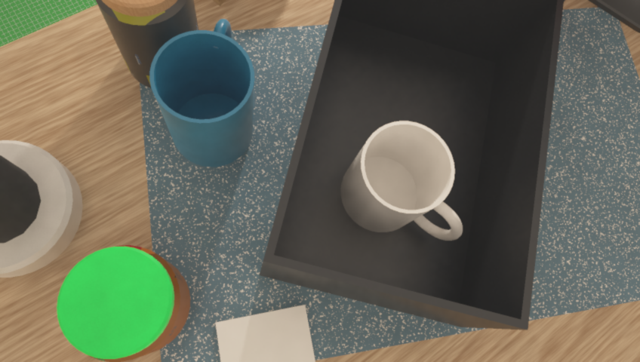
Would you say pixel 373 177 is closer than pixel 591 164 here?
Yes

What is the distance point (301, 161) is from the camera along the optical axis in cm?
49.5

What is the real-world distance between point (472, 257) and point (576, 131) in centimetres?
20.5

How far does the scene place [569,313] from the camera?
1.626 ft

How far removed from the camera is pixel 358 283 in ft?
1.16

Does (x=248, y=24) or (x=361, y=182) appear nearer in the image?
(x=361, y=182)

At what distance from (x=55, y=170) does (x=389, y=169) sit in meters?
0.31

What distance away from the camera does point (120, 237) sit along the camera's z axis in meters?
0.46

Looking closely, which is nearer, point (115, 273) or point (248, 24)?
point (115, 273)

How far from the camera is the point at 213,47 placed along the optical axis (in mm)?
416

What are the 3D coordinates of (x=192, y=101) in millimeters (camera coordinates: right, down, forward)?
(-128, -80, 495)

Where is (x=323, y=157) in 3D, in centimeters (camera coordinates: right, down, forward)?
(0.3, -2.3, 50.0)

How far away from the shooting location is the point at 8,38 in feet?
3.72

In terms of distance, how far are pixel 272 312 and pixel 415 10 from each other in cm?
33.3

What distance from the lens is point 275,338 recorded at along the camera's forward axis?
17.55 inches

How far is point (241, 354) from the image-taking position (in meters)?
0.44

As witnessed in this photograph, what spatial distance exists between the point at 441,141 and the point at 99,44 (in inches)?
13.93

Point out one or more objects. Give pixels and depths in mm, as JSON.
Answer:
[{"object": "mug", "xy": [401, 181], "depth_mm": 501}, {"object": "jar", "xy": [122, 303], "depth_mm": 351}]
